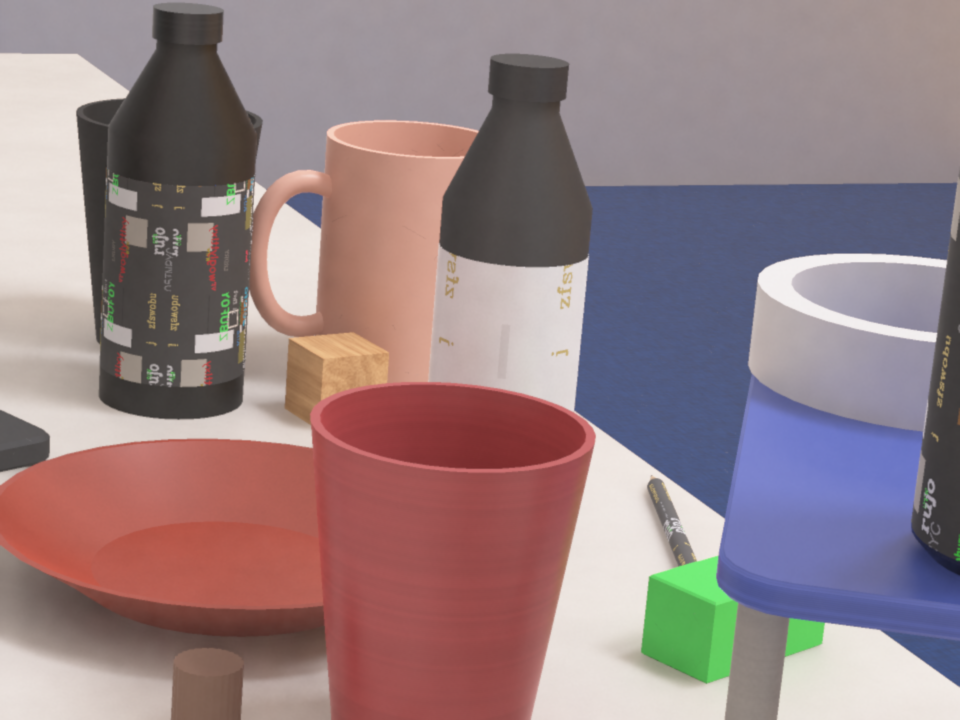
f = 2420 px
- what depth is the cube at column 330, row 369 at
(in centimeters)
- about 104.4 cm
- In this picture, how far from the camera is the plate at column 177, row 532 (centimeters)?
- about 90.7 cm
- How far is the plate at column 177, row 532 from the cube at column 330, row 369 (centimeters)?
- about 15.7 cm
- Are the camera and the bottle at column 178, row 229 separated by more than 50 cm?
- yep
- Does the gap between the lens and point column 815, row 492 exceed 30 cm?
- yep
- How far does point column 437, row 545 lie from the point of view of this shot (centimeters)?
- about 70.2 cm
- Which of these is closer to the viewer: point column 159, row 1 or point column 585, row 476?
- point column 585, row 476
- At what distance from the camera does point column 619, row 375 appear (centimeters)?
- about 368.6 cm
